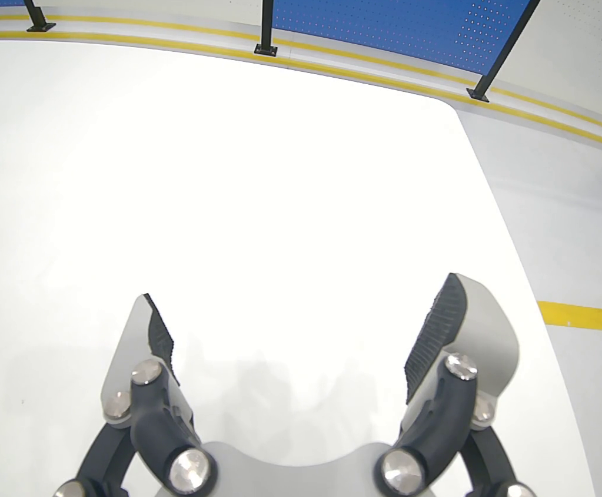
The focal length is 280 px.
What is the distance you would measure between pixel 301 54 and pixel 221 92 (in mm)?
1528

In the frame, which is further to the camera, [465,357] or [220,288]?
[220,288]

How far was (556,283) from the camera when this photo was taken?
108.1 centimetres

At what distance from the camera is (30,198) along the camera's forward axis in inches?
9.97

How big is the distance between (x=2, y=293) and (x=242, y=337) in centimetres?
17.8

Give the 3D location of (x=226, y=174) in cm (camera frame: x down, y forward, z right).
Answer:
(-7.9, 30.3, -8.0)

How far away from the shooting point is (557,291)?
106.1 centimetres

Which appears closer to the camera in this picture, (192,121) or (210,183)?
(210,183)

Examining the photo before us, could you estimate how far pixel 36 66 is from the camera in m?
0.370

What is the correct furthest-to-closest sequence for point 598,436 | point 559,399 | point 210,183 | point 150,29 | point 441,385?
1. point 150,29
2. point 598,436
3. point 210,183
4. point 559,399
5. point 441,385

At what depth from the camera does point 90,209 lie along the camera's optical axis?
255mm

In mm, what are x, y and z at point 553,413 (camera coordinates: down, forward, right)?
(126, 197, 192)

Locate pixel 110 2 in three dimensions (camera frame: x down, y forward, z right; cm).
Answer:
(-126.6, 139.8, -98.3)

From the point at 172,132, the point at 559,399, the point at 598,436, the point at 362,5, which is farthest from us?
the point at 362,5

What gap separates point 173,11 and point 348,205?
1.845 metres

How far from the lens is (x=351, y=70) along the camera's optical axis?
167.7 cm

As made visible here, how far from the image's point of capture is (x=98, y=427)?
16.4 cm

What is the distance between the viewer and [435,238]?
0.943 ft

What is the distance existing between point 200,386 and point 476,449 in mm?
162

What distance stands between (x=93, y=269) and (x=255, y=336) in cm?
13.7

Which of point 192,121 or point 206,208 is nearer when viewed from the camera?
point 206,208

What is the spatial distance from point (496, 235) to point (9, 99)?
591 mm

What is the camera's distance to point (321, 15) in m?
1.377
